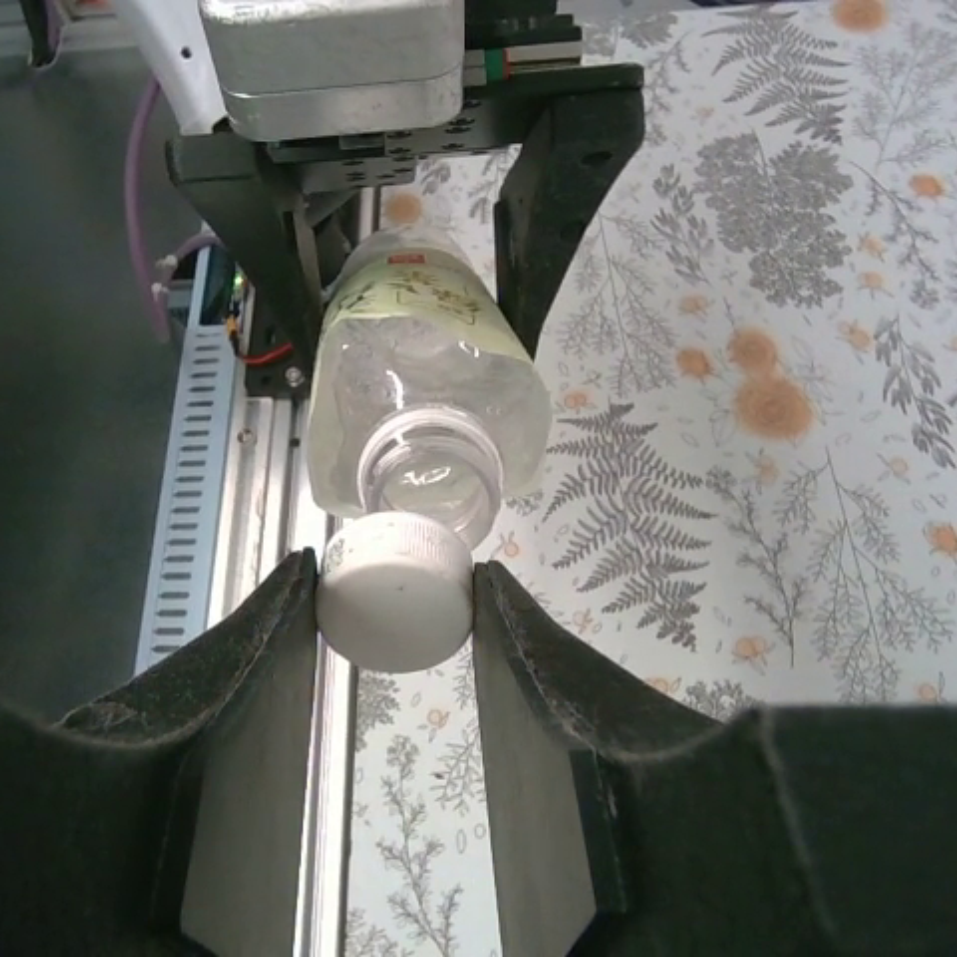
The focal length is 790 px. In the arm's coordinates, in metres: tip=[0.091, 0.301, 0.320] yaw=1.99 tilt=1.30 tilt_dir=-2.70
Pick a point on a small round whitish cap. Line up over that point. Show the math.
Small round whitish cap: pixel (395, 587)
Where the gripper would land: (397, 576)
Gap right in the image ~ 0.001 m
Gap up in the image ~ -0.006 m
Image right, in the arm's axes = (cos(yaw), sin(yaw)) = (cos(1.99), sin(1.99)) = (-0.407, 0.913)
Image up, in the arm's axes = (-sin(yaw), cos(yaw)) = (-0.913, -0.407)
Move = gap right * image right + gap up * image up = 0.001 * (-0.407, 0.913) + (-0.006) * (-0.913, -0.407) = (0.005, 0.003) m
New position = tip + move = (0.091, 0.301) + (0.005, 0.003) = (0.096, 0.304) m
Length of the move = sqrt(0.005**2 + 0.003**2) = 0.006 m
Lined up before moving (within 0.02 m)? 0.006 < 0.02, so yes
